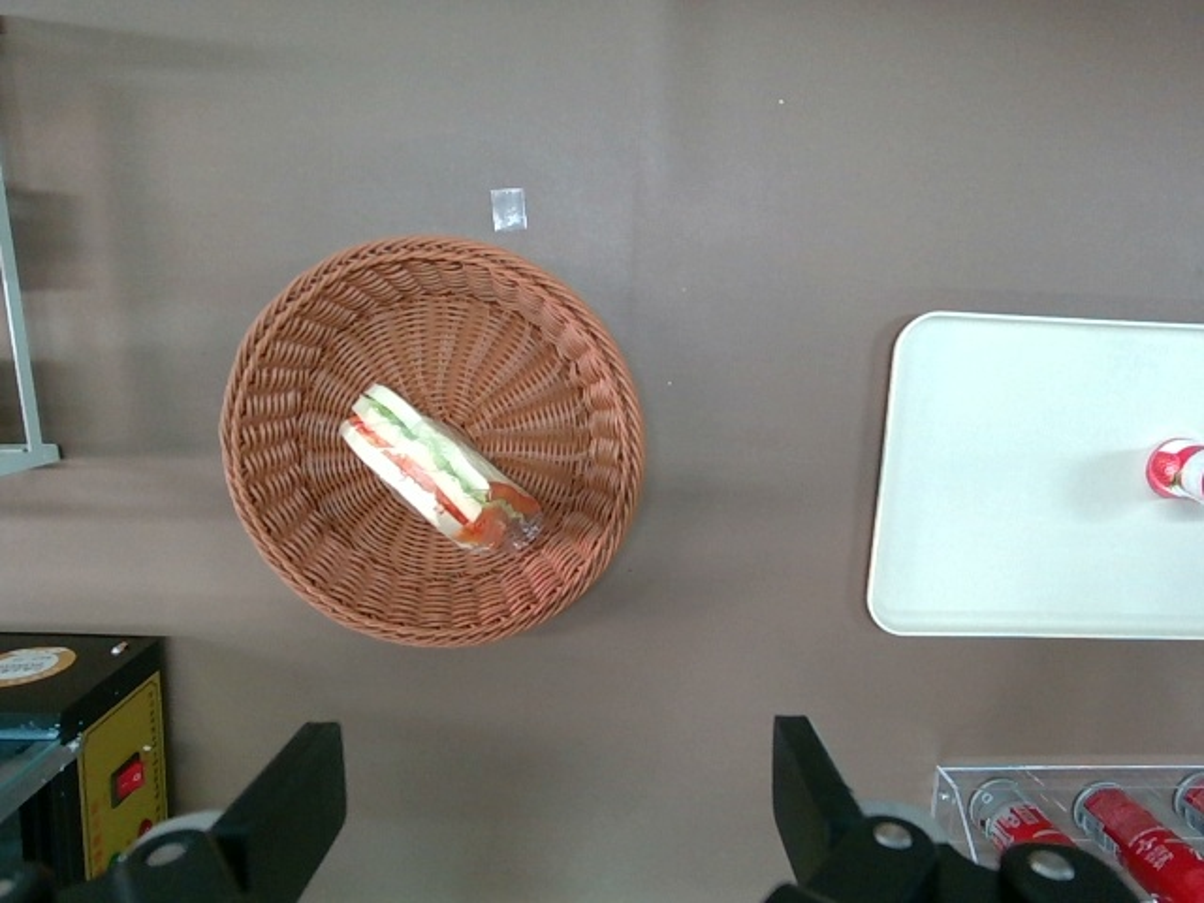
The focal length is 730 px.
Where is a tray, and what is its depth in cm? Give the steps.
Position in the image: (1016, 473)
Edge pixels: (1034, 636), (1038, 316)
Apparent size = sqrt((1038 - 1034)^2 + (636 - 316)^2) = 320 px
True size ≈ 26.9 cm
Distance from the camera = focal length * true size / apparent size = 730 * 26.9 / 320 = 61.4 cm
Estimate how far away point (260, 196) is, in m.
0.532
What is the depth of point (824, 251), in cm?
55.8
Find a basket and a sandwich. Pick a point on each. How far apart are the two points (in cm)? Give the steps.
Basket: pixel (435, 264), depth ≈ 50.0 cm
Sandwich: pixel (443, 473), depth ≈ 46.7 cm
Offset in the image plane ≈ 14.3 cm
Depth offset = 50.0 - 46.7 = 3.3 cm
Straight-line distance = sqrt(offset in the image plane^2 + depth offset^2) = sqrt(14.3^2 + 3.3^2) = 14.7 cm
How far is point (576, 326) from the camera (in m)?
0.503
